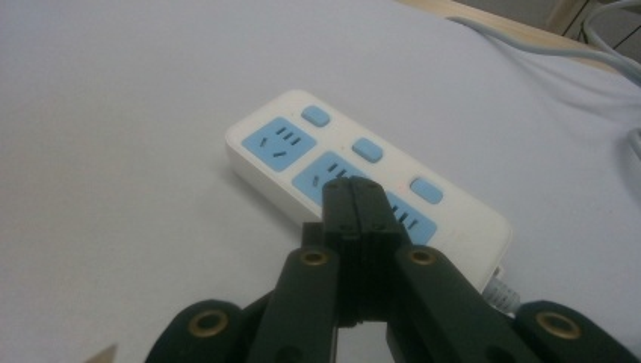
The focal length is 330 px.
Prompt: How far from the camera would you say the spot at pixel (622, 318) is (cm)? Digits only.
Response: 18.2

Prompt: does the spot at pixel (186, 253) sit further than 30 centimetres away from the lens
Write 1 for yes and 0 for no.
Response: 0

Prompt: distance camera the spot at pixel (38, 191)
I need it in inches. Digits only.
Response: 7.9

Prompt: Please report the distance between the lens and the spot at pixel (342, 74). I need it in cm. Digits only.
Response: 29.0

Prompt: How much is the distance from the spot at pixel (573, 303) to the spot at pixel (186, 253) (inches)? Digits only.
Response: 8.7

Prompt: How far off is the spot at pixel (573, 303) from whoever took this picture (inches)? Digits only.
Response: 7.3

